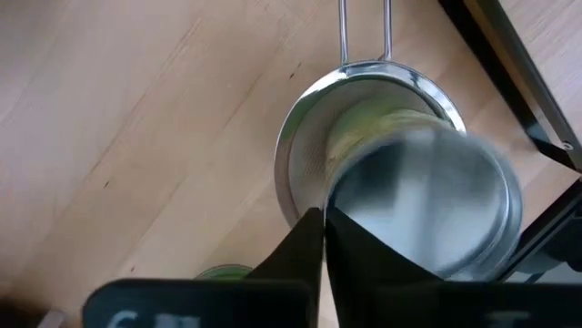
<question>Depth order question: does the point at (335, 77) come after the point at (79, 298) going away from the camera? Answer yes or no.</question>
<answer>No.</answer>
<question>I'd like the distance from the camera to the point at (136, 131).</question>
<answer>0.172 meters.</answer>
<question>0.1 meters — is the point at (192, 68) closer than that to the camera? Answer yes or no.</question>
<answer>No.</answer>
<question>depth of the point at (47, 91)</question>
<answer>0.154 meters.</answer>
